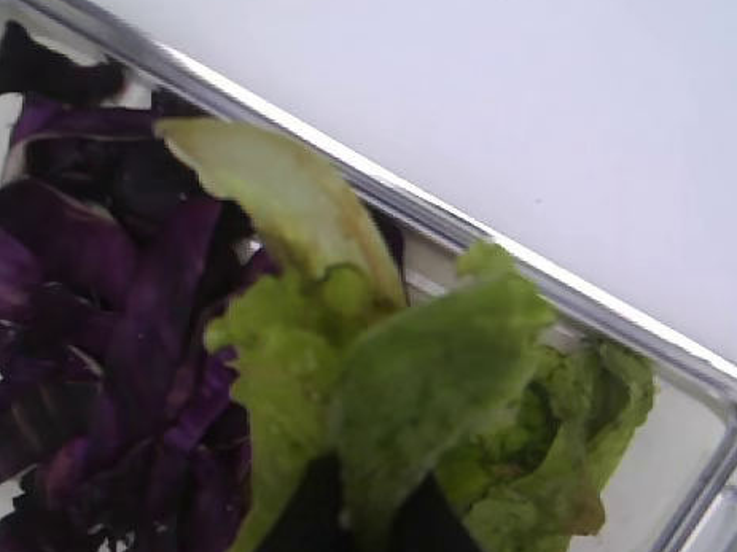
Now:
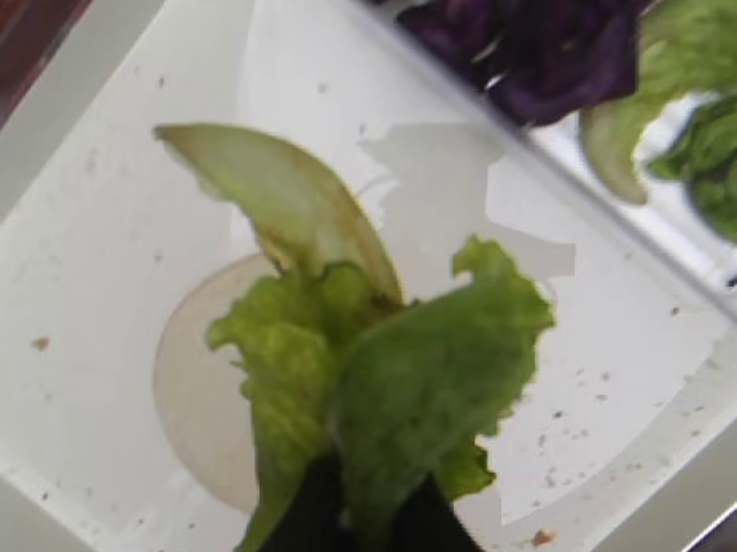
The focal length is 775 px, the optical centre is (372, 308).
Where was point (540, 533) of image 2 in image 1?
out of view
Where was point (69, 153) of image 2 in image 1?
out of view
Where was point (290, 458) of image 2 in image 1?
moved
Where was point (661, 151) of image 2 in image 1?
out of view
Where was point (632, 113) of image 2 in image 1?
hidden
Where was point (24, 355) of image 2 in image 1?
out of view
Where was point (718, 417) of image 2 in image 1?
out of view
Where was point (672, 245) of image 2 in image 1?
out of view
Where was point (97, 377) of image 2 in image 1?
out of view
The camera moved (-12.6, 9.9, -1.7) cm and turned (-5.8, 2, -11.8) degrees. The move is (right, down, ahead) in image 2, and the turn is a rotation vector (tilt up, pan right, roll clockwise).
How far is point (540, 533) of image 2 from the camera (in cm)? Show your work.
In image 1: out of view, so can't triangulate
Depth ~ 28.0 cm
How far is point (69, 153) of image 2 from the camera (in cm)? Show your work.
In image 1: out of view, so can't triangulate
Depth ~ 26.8 cm
